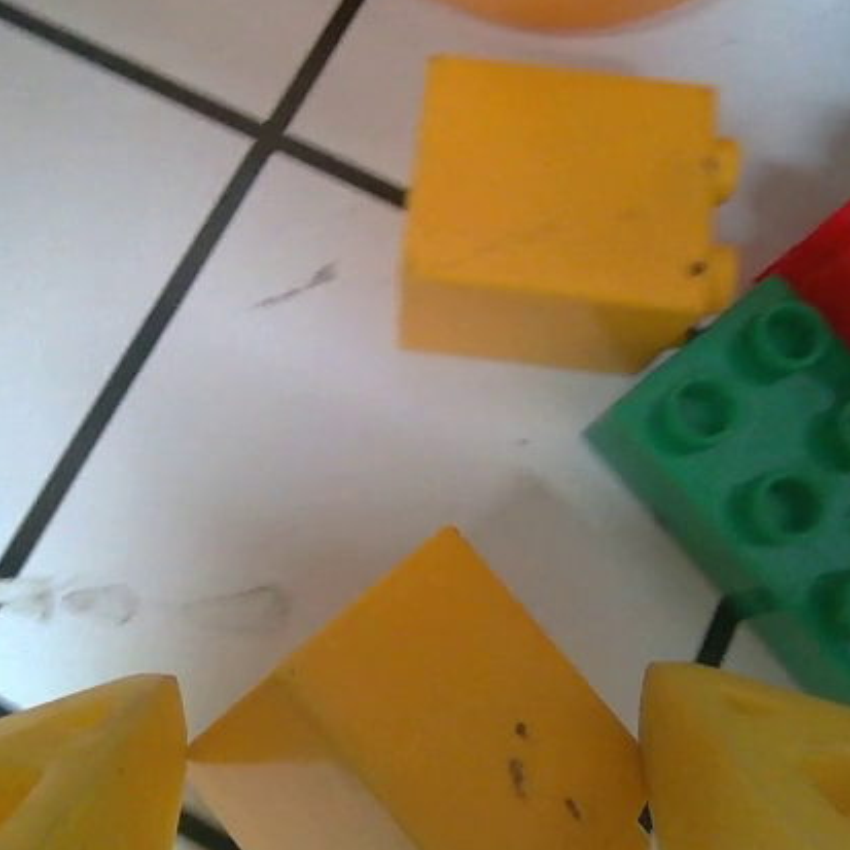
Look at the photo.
If crop_x is updated from the yellow brick @ column 420, row 706's center x to the green brick @ column 826, row 527's center x, does the crop move toward the right or left?
[1] right
[2] left
Answer: 1
If the picture were mirrored vertically, on which side of the yellow brick @ column 420, row 706 would the green brick @ column 826, row 527 show up, right or left?
[1] right
[2] left
Answer: 1
